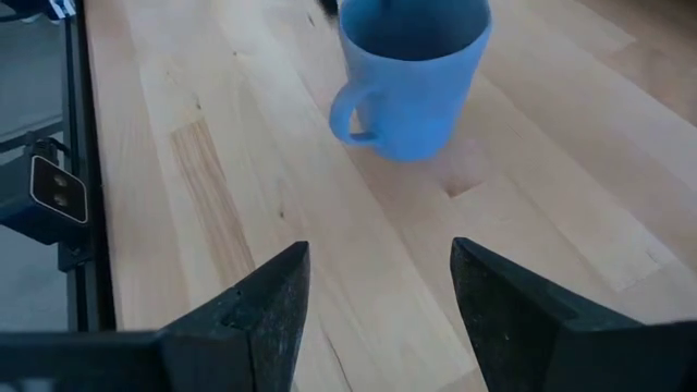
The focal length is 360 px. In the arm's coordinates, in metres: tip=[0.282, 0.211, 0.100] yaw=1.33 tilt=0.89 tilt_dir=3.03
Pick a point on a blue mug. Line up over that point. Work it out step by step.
Blue mug: pixel (412, 39)
Spot straight below the gripper: (399, 325)
Gap right in the picture ≈ 0.023 m
Gap up in the picture ≈ 0.175 m
Picture right, in the arm's axes = (cos(yaw), sin(yaw)) = (cos(1.33), sin(1.33)) = (0.238, 0.971)
Picture up, in the arm's axes = (-sin(yaw), cos(yaw)) = (-0.971, 0.238)
Move = gap right × picture right + gap up × picture up = 0.023 × (0.238, 0.971) + 0.175 × (-0.971, 0.238) = (-0.164, 0.064) m
New position = tip + move = (0.282, 0.211) + (-0.164, 0.064) = (0.118, 0.275) m
Distance to move = √((-0.164)² + 0.064²) = 0.176 m
Lined up to begin with (within 0.02 m)? 0.176 ≥ 0.02, so no
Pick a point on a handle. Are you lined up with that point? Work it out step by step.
Handle: pixel (354, 92)
Spot straight below the gripper: (399, 325)
Gap right in the picture ≈ -0.015 m
Gap up in the picture ≈ 0.115 m
Picture right, in the arm's axes = (cos(yaw), sin(yaw)) = (cos(1.33), sin(1.33)) = (0.238, 0.971)
Picture up, in the arm's axes = (-sin(yaw), cos(yaw)) = (-0.971, 0.238)
Move = gap right × picture right + gap up × picture up = -0.015 × (0.238, 0.971) + 0.115 × (-0.971, 0.238) = (-0.115, 0.013) m
New position = tip + move = (0.282, 0.211) + (-0.115, 0.013) = (0.167, 0.224) m
Distance to move = √((-0.115)² + 0.013²) = 0.116 m
Lined up (within 0.02 m)? 0.116 ≥ 0.02, so no
